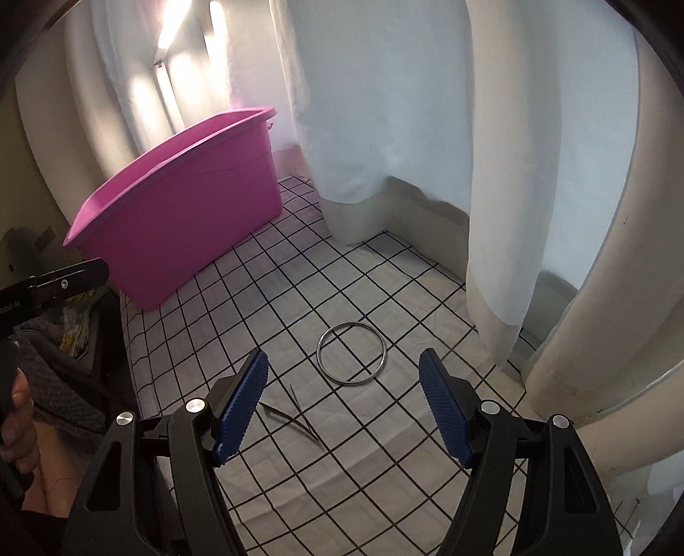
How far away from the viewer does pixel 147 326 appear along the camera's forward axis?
0.985 feet

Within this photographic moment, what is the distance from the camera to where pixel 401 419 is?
7.98 inches

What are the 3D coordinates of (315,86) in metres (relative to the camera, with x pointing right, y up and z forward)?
(-0.032, 0.231, 0.232)

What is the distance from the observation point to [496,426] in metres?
0.06

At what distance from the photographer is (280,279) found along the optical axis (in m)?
0.32

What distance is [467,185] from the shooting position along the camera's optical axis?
0.25 metres

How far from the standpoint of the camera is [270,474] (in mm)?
184

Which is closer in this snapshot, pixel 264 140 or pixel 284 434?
pixel 284 434

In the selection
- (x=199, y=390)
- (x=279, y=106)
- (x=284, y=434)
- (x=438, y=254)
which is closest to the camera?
(x=284, y=434)

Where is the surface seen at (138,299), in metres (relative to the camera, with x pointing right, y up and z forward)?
(-0.310, -0.014, 0.308)

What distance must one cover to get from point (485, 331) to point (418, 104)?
249mm

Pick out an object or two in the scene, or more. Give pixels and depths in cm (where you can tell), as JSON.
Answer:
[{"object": "silver bangle", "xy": [353, 354]}, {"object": "white curtains", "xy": [385, 107], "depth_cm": 24.4}, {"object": "thin dark hairpin", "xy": [297, 420], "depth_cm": 21.4}, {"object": "checked cloth", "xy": [274, 308], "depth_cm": 29.4}]

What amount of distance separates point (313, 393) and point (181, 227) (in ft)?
0.93

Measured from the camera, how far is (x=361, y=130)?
0.26 meters

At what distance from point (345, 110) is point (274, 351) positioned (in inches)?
10.83

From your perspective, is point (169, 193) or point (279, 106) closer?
point (169, 193)

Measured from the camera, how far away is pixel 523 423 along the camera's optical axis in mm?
68

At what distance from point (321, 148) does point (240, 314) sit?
225 millimetres
